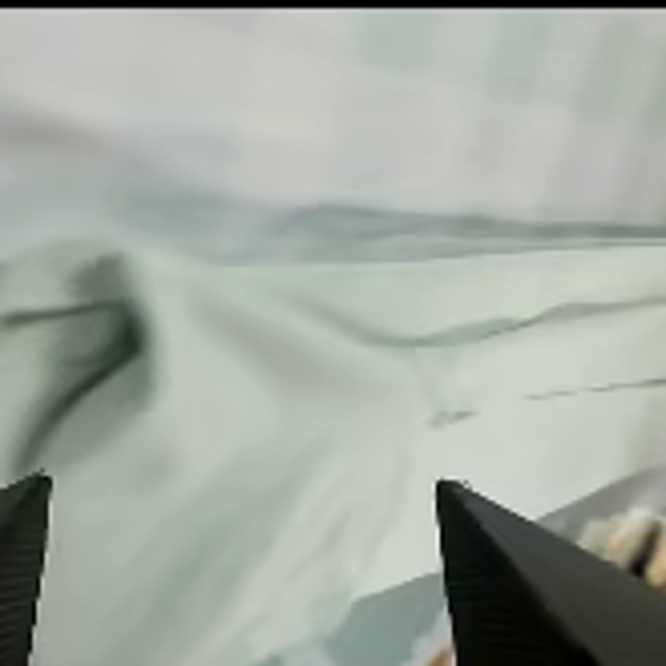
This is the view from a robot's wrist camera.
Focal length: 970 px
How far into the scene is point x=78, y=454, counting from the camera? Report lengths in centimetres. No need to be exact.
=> about 25 cm
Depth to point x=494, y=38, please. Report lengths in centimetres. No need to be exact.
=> about 33 cm
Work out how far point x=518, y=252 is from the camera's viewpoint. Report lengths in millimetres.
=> about 408 mm
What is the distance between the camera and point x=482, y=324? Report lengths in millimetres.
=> about 411 mm
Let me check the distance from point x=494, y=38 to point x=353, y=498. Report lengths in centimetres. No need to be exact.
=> about 18 cm
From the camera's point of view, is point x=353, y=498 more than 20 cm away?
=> yes
